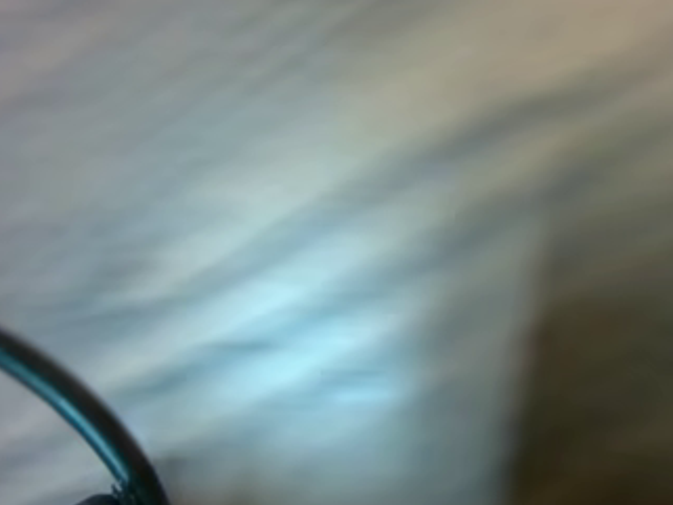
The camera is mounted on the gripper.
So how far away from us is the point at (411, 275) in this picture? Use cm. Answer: around 9.7 cm
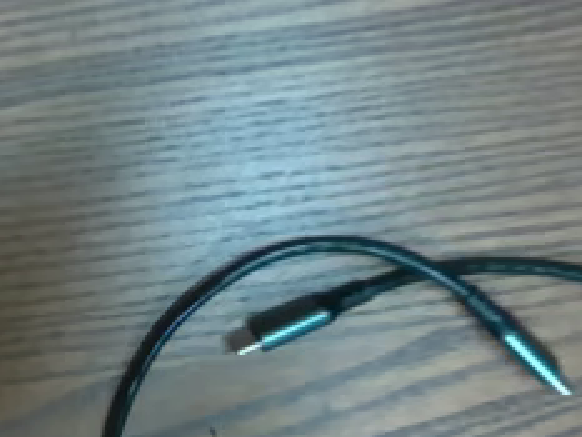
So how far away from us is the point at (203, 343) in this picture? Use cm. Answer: around 23.7 cm
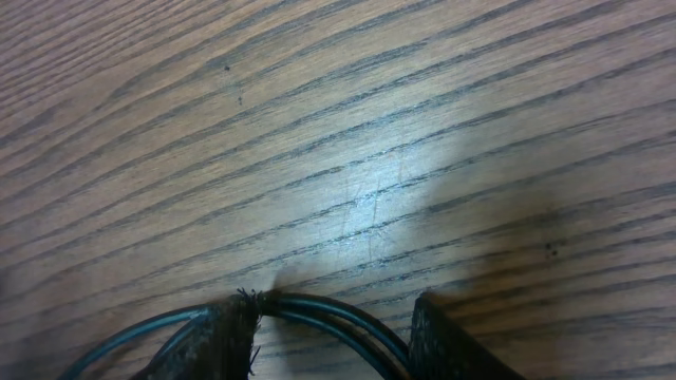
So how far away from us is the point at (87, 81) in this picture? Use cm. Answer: around 13.6 cm
